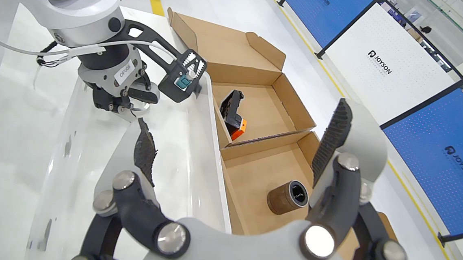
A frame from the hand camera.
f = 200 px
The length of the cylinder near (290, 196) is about 8.3 cm.
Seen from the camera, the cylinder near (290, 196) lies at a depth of 36.0 cm.
